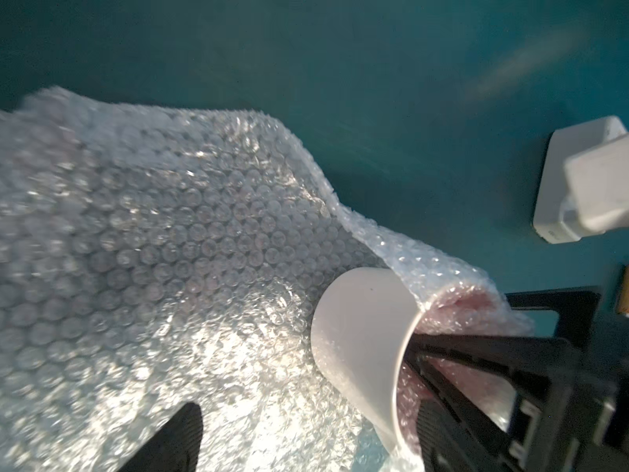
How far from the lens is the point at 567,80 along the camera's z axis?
0.307 meters

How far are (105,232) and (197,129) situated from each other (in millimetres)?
68

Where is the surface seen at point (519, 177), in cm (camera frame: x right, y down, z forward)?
(20.8, -5.5, 27.2)

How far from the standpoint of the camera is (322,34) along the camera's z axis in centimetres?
18.1

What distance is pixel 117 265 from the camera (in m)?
0.131

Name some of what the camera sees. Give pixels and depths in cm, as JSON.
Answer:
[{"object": "mug", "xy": [361, 339], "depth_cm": 12.7}, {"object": "sheet", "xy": [141, 245], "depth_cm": 13.6}]

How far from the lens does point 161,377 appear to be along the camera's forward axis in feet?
0.455

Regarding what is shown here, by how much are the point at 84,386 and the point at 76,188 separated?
0.090 m

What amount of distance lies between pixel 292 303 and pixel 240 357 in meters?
0.043

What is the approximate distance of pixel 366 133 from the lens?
19.5cm

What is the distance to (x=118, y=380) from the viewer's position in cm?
13.1

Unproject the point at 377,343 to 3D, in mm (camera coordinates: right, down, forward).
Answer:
(28, 46, 119)

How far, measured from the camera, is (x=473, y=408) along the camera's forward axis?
120mm

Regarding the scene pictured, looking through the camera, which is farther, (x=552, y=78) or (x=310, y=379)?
(x=552, y=78)

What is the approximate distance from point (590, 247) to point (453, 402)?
0.354 meters

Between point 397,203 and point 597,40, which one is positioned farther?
point 597,40

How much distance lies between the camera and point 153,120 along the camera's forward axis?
0.450 ft

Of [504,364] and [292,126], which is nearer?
[504,364]
